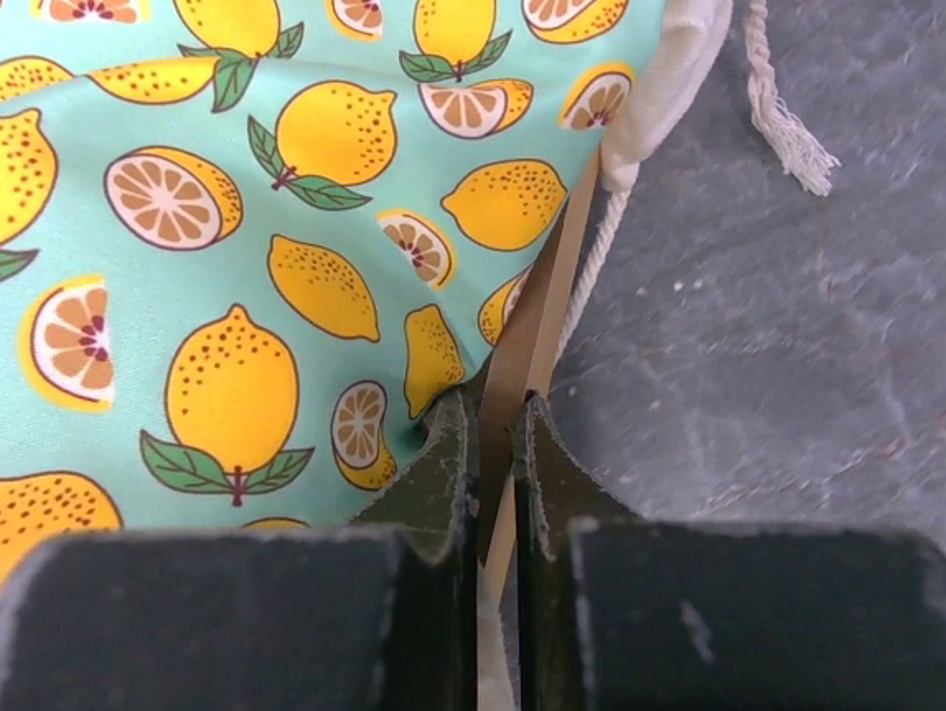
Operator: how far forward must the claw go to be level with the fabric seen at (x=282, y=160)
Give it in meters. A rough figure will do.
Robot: About 0.04 m, forward only.
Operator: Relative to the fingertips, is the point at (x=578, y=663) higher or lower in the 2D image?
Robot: The point at (x=578, y=663) is lower in the 2D image.
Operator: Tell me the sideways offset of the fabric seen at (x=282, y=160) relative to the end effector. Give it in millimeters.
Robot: Something like 48 mm to the left.
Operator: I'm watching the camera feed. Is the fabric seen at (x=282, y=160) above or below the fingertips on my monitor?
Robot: The fabric seen at (x=282, y=160) appears above the fingertips in the camera image.
